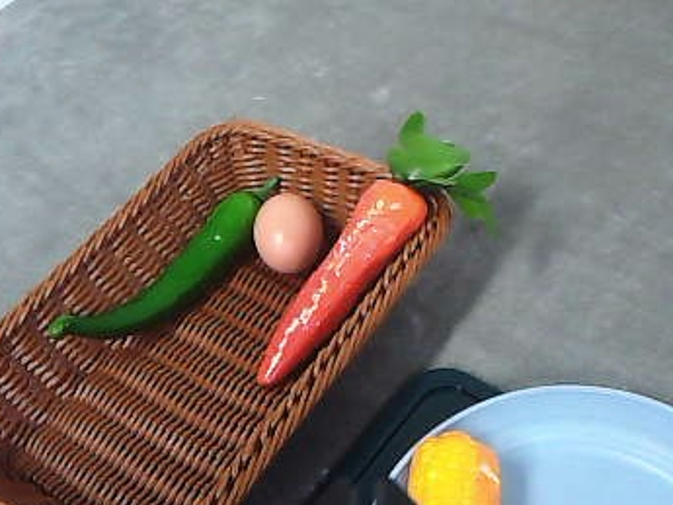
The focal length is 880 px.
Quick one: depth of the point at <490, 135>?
~62.2 centimeters
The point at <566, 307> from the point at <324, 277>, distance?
~14.6 centimeters
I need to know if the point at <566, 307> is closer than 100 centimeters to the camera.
yes
